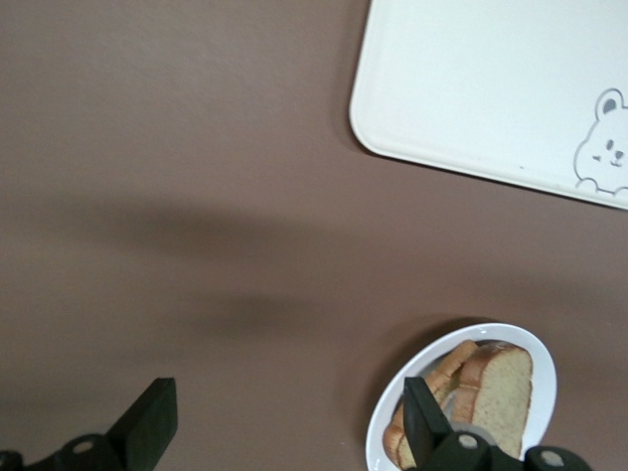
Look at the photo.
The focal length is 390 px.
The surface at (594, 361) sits 18 inches from the camera.
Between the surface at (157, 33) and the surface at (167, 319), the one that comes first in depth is the surface at (157, 33).
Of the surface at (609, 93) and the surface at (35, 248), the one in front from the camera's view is the surface at (35, 248).
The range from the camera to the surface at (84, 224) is 11 inches.
